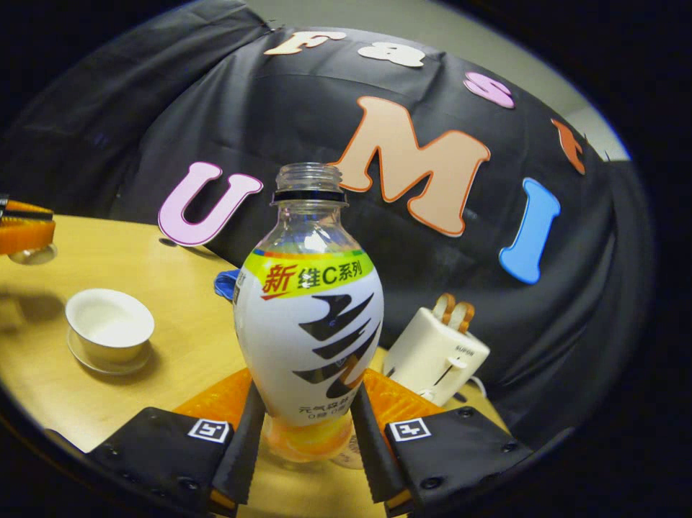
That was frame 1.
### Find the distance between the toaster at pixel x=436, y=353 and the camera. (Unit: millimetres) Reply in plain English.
Roughly 344 millimeters from the viewpoint.

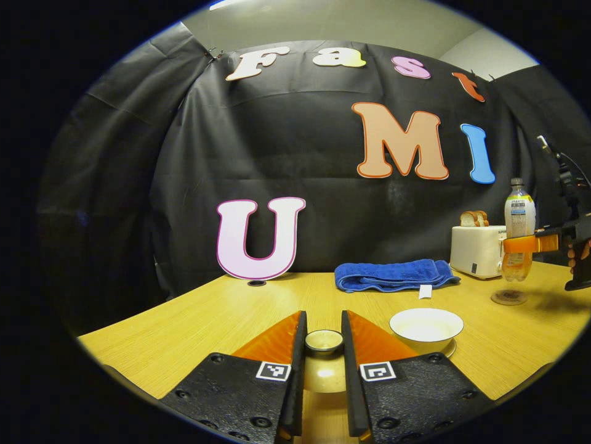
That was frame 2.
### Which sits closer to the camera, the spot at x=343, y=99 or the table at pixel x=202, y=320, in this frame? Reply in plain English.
The table at pixel x=202, y=320 is the nearer one.

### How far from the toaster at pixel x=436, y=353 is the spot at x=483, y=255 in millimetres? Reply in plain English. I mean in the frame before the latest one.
The distance is about 391 millimeters.

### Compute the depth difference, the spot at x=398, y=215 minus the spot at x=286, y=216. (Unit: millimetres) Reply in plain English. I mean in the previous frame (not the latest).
Looks like 508 millimeters.

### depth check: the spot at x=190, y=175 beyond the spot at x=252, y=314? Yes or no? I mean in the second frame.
Yes.

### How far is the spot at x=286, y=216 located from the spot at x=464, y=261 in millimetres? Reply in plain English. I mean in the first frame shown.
Roughly 618 millimeters.

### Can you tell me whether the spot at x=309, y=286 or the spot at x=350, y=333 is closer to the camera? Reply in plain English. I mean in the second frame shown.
It's the spot at x=350, y=333.

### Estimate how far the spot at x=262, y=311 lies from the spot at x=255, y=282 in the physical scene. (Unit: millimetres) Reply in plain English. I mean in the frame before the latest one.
Roughly 12 millimeters in a straight line.

